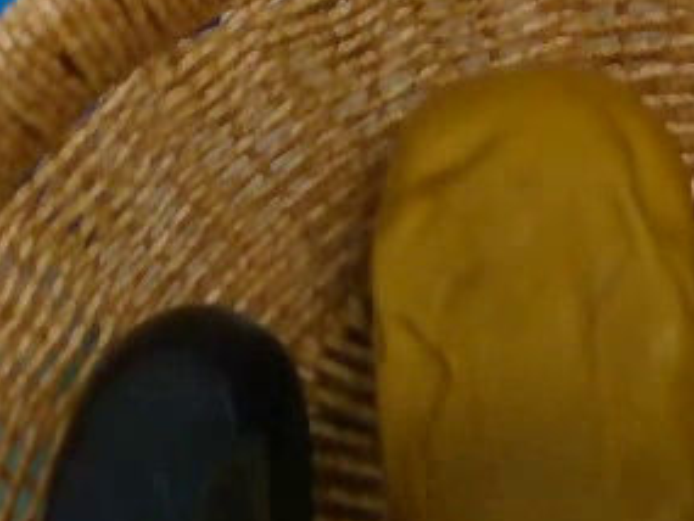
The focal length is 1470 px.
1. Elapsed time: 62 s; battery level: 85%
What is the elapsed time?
62 seconds
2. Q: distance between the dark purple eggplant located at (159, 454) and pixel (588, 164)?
approximately 7.7 cm
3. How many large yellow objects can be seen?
There is one large yellow object.
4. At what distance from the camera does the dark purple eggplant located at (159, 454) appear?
approximately 22.2 cm
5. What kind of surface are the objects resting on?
They are resting on a tan woven basket.
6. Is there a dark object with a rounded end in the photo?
Yes, there is.
